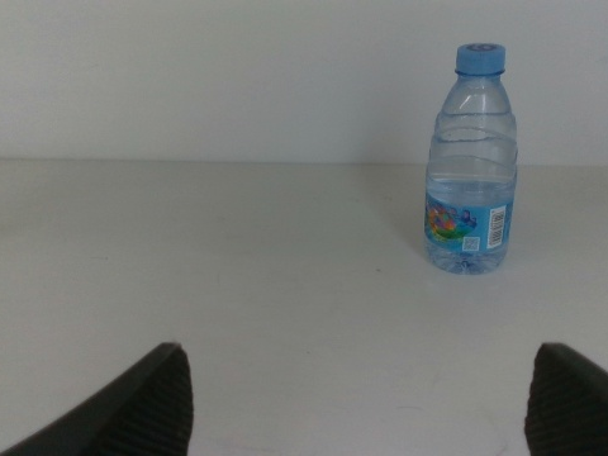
**Question:** How much more forward travel do the fingers need to be level with the blue cap? Use inches.
**Answer:** 11.4 in.

**Question:** What translation, sideways and vertical only, points the jaws at the blue cap? Use inches.
**Answer:** Right 3.5 in / up 1.8 in.

